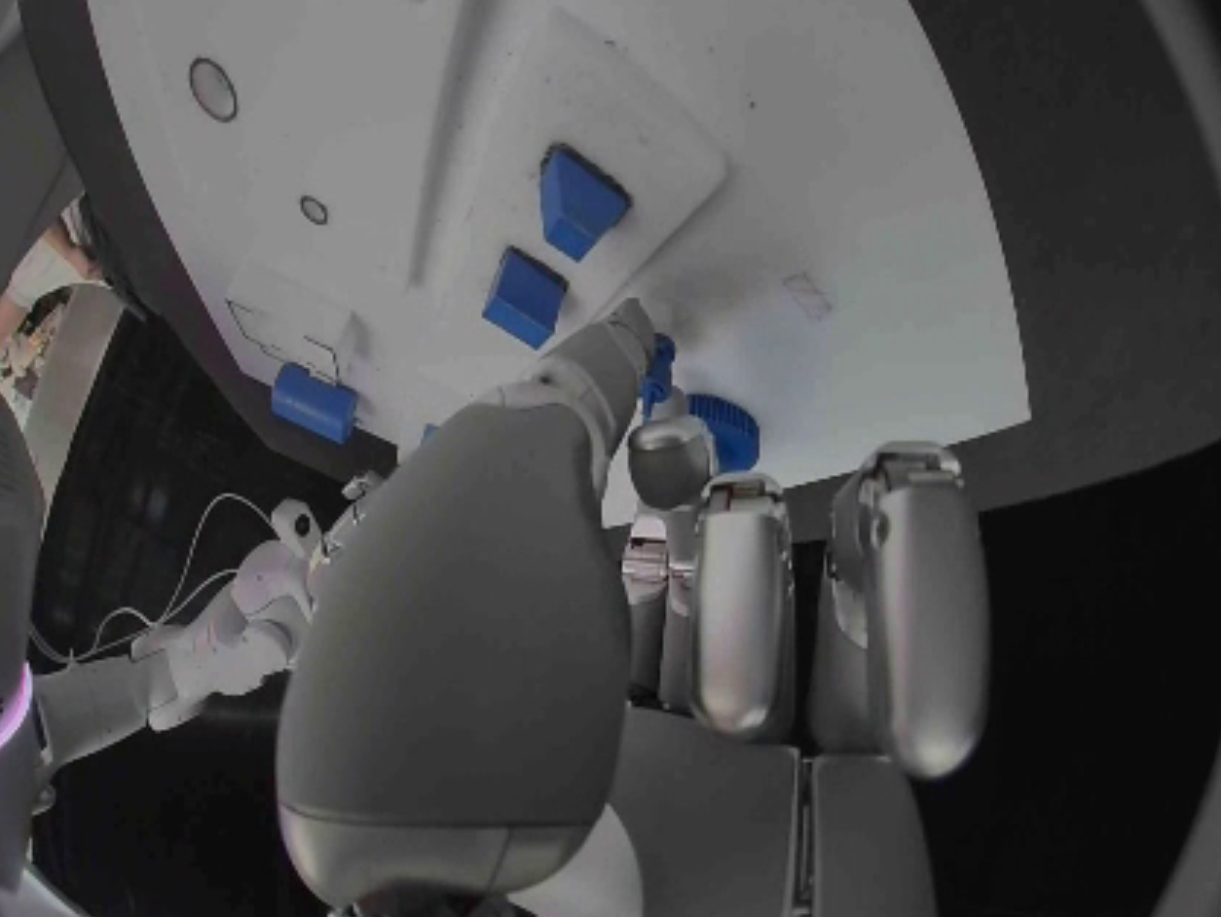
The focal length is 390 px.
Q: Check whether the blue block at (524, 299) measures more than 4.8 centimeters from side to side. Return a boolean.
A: False
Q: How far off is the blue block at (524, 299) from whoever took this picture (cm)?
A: Maybe 11.3 centimeters.
